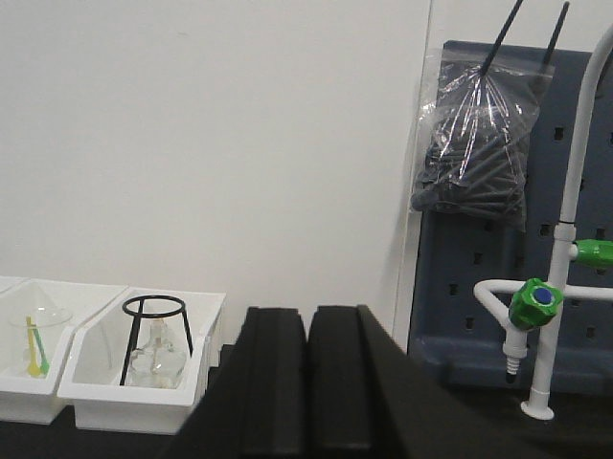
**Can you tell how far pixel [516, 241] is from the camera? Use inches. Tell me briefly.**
The camera sees pixel [516, 241] at a depth of 31 in.

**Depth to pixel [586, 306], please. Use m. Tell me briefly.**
The distance from the camera to pixel [586, 306] is 0.81 m.

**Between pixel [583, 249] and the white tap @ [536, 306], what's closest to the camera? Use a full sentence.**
Between pixel [583, 249] and the white tap @ [536, 306], the one more in the foreground is the white tap @ [536, 306].

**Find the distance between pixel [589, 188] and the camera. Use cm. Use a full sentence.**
From where the picture was taken, pixel [589, 188] is about 75 cm away.

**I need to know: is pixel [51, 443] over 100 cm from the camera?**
No.

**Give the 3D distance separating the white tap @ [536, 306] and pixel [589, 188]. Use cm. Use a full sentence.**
The Euclidean distance from the white tap @ [536, 306] to pixel [589, 188] measures 38 cm.

